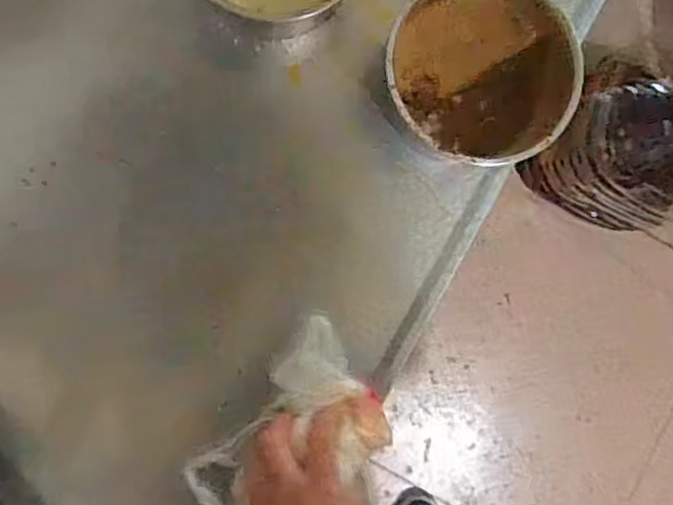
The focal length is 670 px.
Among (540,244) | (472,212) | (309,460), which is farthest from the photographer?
(540,244)

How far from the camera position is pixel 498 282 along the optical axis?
4.112 ft

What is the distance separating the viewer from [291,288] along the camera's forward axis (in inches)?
25.09

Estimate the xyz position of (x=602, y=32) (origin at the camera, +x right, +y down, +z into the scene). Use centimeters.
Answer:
(53.3, -44.2, 129.9)

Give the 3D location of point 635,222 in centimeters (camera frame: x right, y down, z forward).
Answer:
(46.3, -5.0, 105.1)

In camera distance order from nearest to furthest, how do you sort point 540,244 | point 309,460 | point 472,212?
1. point 309,460
2. point 472,212
3. point 540,244

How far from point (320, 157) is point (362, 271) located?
11.1 cm

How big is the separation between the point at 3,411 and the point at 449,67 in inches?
19.19

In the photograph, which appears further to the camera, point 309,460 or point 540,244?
point 540,244

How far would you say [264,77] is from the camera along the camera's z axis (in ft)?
1.934

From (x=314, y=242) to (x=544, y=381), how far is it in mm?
797

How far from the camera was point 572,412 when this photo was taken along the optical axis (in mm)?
1283

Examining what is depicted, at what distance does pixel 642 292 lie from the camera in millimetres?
1318

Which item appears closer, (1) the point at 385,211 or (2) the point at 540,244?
(1) the point at 385,211

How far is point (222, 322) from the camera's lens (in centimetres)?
64.5

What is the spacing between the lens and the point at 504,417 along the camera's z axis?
128.3 cm

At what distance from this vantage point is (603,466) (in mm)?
1293

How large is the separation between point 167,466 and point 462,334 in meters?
0.730

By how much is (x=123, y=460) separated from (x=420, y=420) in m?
0.732

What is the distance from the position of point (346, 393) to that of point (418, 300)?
109 mm

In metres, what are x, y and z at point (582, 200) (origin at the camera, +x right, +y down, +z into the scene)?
(0.396, -0.088, 1.086)

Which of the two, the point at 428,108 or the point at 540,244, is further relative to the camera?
the point at 540,244

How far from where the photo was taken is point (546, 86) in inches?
21.31
